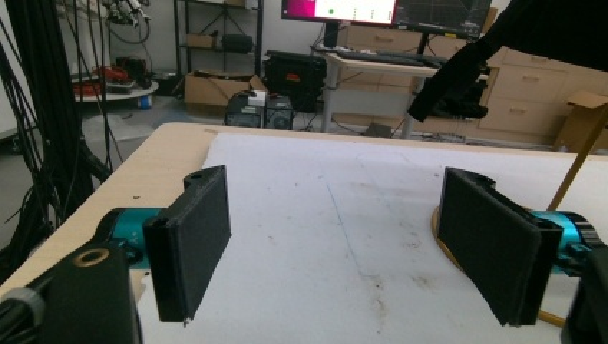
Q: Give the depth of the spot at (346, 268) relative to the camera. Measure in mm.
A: 224
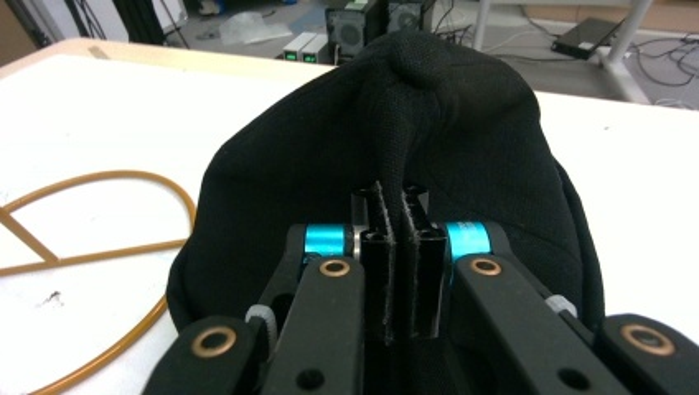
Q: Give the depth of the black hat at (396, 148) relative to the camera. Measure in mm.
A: 98
